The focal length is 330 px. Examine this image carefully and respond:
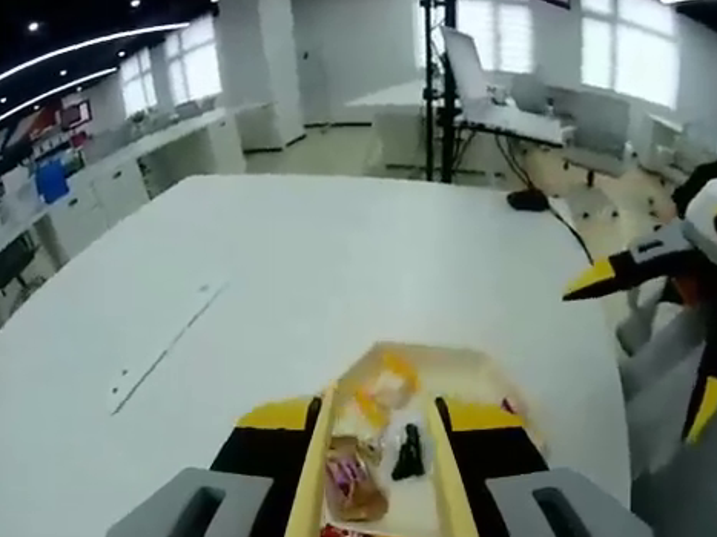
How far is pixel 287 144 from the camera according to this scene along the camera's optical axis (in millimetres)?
4100

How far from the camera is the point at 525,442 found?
6.9 centimetres

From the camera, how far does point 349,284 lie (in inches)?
18.67

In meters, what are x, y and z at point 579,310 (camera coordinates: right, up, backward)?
(0.304, -0.060, -0.370)

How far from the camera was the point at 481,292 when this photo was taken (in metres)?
0.429

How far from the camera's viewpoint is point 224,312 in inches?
17.59

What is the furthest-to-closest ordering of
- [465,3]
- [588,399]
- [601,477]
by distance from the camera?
[465,3]
[588,399]
[601,477]

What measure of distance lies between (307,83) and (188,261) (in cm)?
455.7

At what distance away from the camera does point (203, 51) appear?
3.763 meters

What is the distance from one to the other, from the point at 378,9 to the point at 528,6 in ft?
6.555

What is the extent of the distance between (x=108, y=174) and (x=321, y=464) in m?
2.444

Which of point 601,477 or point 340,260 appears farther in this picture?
point 340,260

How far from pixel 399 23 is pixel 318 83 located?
1480 millimetres

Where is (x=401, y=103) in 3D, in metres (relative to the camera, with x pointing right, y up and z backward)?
(0.273, 1.081, -1.920)

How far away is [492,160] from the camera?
235.6cm

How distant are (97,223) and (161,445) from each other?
213.0 cm

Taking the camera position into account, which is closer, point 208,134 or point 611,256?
point 611,256

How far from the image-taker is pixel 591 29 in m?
2.463

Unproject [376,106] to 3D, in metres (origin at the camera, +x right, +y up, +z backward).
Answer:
(0.113, 1.069, -1.956)

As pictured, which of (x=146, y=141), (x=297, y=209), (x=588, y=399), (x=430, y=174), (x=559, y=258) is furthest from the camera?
(x=146, y=141)

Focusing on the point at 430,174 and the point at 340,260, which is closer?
the point at 340,260

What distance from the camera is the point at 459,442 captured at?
73 millimetres

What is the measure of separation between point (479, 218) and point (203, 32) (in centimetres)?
536.1
